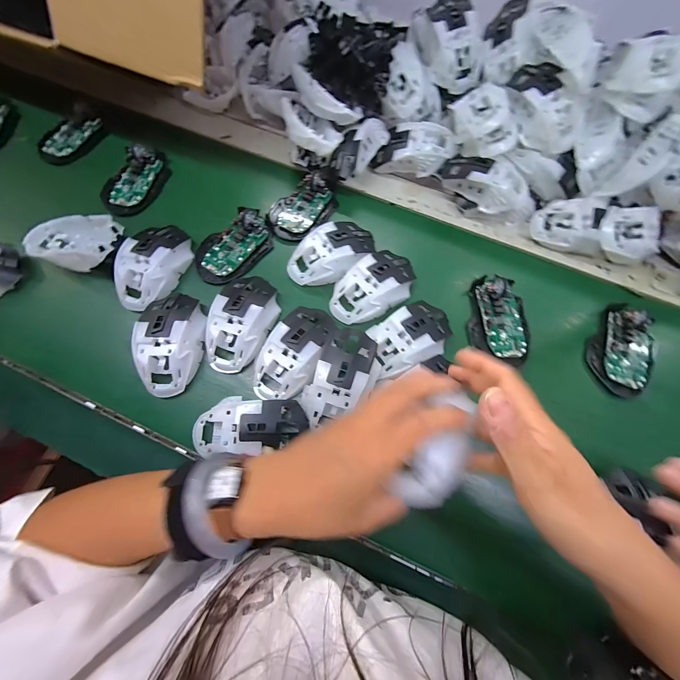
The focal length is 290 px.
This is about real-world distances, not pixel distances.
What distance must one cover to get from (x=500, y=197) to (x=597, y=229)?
0.123 m

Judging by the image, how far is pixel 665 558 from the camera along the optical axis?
15.8 cm

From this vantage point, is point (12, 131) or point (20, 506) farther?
point (12, 131)

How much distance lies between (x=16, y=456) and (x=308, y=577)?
0.877 m

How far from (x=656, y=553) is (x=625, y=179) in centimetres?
39.4

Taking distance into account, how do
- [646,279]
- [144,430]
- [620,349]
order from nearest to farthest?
[144,430] < [620,349] < [646,279]

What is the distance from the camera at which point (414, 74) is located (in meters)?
0.382

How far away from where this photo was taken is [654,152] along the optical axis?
1.087 feet

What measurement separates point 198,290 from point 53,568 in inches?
10.55

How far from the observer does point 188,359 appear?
1.026 feet

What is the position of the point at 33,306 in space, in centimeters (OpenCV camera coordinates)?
(-39.4, -4.3, 37.8)

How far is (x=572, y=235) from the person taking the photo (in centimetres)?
37.1

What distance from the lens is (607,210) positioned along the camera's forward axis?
36.0 cm

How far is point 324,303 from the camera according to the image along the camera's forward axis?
0.380 m

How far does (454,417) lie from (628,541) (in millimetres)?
102

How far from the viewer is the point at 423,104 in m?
0.411

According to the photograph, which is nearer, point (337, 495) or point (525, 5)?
point (337, 495)

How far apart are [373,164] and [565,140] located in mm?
232

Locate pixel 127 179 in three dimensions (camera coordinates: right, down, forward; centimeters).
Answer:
(-29.2, -22.1, 40.5)

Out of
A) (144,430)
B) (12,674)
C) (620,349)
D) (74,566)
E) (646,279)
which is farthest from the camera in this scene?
(646,279)

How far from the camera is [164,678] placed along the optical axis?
13.1 centimetres

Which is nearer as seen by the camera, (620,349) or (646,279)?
(620,349)

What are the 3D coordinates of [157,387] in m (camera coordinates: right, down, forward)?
(-0.192, 0.050, 0.310)
